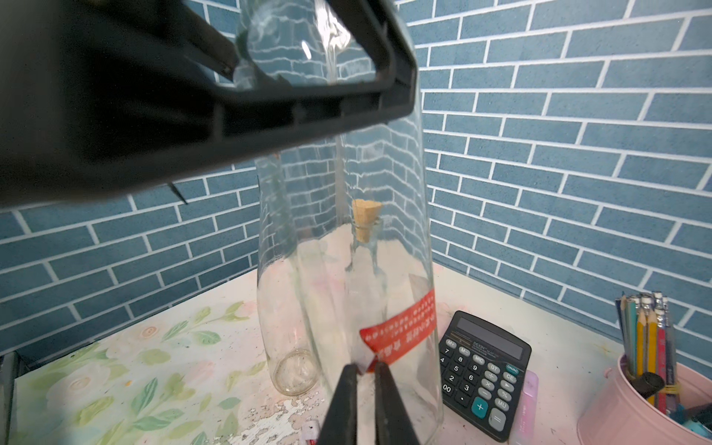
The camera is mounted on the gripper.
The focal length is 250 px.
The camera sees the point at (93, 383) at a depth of 0.365 m.
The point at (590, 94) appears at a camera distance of 0.411 m.
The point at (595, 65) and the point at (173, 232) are 0.816 m apart.
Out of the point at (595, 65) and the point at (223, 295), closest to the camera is the point at (595, 65).
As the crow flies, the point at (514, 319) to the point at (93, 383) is 0.718 m.
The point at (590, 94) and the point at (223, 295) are 0.767 m apart.
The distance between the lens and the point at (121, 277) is 0.477 m.
